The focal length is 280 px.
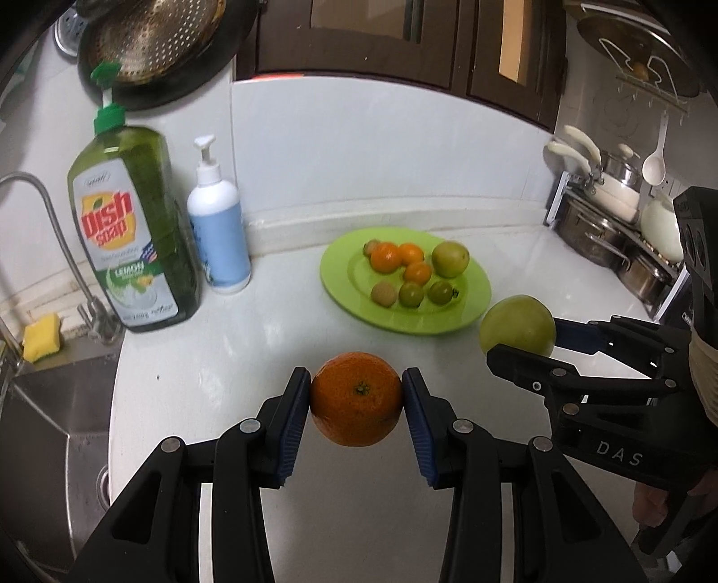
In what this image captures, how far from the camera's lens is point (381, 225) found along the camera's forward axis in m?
0.429

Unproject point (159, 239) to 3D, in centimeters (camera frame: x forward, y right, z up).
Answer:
(20.6, -18.4, 6.1)

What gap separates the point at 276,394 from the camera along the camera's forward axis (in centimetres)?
22.4

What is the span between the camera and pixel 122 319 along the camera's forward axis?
228mm

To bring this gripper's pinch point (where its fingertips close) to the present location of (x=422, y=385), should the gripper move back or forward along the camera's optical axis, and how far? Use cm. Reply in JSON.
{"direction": "back", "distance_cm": 3.0}

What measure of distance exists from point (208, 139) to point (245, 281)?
0.574ft

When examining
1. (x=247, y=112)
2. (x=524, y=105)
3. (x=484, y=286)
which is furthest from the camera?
(x=524, y=105)

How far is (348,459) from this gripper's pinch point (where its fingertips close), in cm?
10.0

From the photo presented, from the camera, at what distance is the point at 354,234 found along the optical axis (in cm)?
39.7

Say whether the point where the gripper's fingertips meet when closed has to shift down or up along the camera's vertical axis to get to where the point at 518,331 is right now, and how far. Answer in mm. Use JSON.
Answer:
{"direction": "up", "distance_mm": 20}

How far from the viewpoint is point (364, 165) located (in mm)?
366

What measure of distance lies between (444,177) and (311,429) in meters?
0.437

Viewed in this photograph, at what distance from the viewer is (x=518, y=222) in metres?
0.556

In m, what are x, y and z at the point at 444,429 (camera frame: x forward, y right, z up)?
(0.075, 0.027, -0.038)

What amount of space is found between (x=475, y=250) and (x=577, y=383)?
1.285ft

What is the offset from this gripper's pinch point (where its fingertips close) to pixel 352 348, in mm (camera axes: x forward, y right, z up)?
(138, -3, -8)

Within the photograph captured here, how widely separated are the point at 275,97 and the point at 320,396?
0.336 meters

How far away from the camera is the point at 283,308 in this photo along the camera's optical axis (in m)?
0.304

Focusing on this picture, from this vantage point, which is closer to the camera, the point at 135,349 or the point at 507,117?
the point at 135,349

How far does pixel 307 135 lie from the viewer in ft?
1.005

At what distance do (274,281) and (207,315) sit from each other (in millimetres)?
96

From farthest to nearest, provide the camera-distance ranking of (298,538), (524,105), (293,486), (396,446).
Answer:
(524,105), (396,446), (293,486), (298,538)

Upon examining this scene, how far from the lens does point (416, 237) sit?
414mm

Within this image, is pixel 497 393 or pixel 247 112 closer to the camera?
pixel 497 393

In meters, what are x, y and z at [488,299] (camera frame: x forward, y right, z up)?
(0.310, 0.163, 0.005)

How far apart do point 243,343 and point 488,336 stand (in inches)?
8.82

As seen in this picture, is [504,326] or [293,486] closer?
[504,326]
